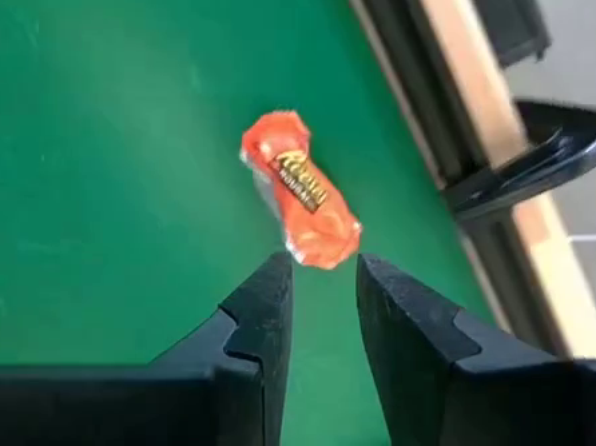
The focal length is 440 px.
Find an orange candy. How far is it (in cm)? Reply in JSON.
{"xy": [320, 223], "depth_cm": 19.8}
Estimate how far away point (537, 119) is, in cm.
20.9
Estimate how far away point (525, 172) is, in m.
0.183
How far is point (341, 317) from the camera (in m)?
0.234
